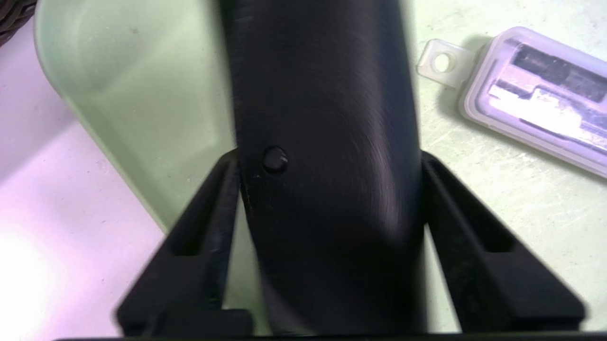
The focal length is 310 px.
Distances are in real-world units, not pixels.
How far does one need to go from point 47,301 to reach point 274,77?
16.3 cm

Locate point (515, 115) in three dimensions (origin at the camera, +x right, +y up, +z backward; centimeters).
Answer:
(8.4, 2.1, -11.8)

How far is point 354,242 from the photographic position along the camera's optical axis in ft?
0.331

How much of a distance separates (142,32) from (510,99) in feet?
0.508

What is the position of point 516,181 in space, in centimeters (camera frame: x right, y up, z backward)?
(9.4, -0.6, -13.2)

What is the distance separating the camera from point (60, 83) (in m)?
0.127

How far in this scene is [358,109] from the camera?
96 millimetres

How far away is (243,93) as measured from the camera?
0.337 feet

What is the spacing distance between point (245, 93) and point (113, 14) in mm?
80

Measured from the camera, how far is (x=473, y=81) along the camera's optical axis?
12.1 centimetres

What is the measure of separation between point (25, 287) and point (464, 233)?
7.92 inches

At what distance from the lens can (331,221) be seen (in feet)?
0.332

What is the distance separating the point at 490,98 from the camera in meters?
0.117

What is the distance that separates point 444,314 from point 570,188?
7.9 cm

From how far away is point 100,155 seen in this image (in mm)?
144

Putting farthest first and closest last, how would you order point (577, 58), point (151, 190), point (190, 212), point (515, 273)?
point (151, 190) > point (577, 58) > point (190, 212) > point (515, 273)

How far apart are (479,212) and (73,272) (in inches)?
7.13

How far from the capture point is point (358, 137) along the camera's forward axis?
97 millimetres

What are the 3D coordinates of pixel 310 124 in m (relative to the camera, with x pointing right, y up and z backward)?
(0.003, 0.014, -0.099)

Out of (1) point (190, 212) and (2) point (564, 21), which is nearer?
(1) point (190, 212)

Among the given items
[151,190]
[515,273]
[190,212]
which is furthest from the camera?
[151,190]

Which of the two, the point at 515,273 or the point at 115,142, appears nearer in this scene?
the point at 515,273

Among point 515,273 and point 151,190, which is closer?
point 515,273
